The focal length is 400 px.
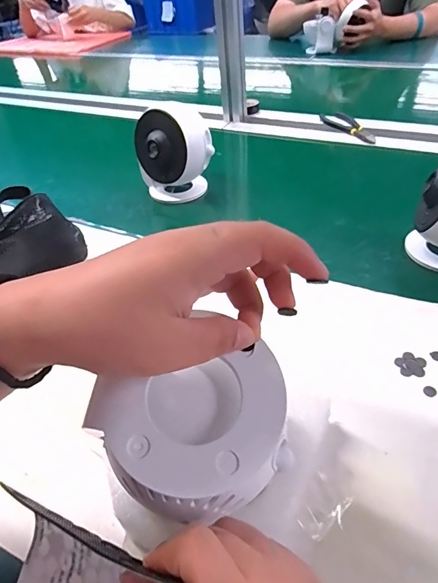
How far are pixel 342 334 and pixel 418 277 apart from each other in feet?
0.504

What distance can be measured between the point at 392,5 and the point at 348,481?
1.679 metres

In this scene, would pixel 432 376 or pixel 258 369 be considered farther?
pixel 432 376

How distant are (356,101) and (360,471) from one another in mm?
1366

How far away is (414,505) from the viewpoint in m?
0.275

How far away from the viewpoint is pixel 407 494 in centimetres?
28.2

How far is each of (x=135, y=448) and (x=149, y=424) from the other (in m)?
0.013

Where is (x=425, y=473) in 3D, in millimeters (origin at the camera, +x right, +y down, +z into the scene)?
(150, 132, 293)

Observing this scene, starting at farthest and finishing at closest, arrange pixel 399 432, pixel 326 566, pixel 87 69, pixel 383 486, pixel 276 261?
pixel 87 69 → pixel 399 432 → pixel 383 486 → pixel 326 566 → pixel 276 261

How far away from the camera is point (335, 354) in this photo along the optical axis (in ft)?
1.216

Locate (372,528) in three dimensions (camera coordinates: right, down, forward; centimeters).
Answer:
(10.2, 15.7, 26.7)

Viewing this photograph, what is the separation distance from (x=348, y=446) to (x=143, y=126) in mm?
497

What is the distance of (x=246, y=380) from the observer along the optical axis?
0.209 metres

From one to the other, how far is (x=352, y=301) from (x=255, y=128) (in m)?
0.561

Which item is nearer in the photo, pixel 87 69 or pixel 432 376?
pixel 432 376

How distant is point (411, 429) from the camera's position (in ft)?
1.052

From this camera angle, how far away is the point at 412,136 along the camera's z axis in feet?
2.454

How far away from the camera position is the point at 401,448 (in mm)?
309

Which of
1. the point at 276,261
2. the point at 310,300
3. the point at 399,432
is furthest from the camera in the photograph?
the point at 310,300

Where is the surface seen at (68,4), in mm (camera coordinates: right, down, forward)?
(-629, -1201, 1684)

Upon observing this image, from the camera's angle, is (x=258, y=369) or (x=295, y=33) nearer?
(x=258, y=369)

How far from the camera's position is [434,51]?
1.307 m

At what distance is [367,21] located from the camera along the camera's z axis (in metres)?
1.165
